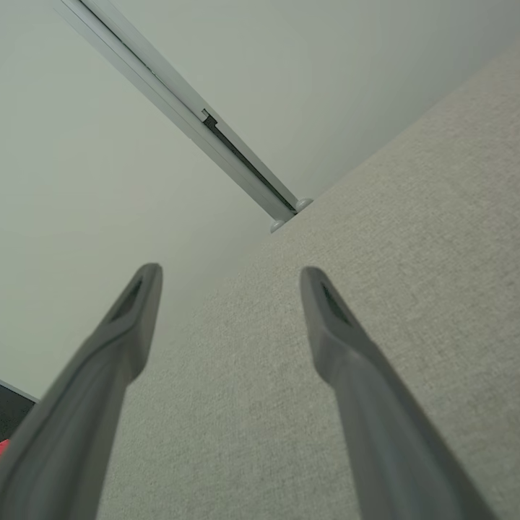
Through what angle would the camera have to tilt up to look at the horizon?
26 degrees
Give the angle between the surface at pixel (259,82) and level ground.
90 degrees
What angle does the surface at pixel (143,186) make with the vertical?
1 degree
